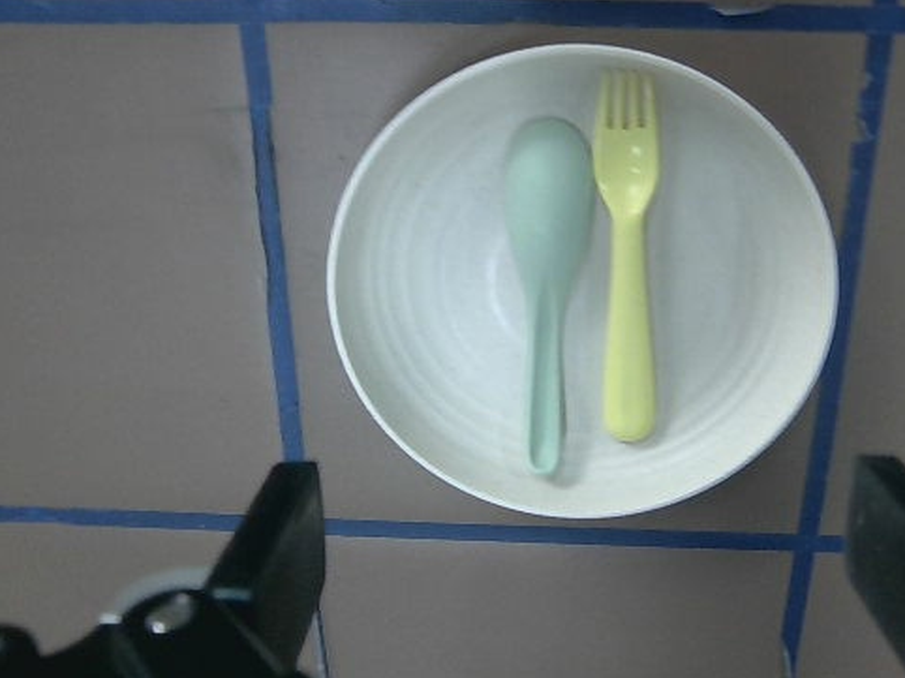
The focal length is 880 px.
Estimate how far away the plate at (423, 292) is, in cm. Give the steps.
Real size ≈ 19.6 cm
Edges: (327, 281), (836, 281)
Size in the image = 836 - 327 = 509 px
Depth = focal length * real size / size in the image = 880 * 19.6 / 509 = 33.9 cm
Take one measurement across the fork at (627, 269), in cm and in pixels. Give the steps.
Real size ≈ 15.5 cm
Edges: (627, 72), (627, 440)
Size in the image = 440 - 72 = 368 px
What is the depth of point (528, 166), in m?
0.34
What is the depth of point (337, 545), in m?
0.42
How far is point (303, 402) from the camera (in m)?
0.39
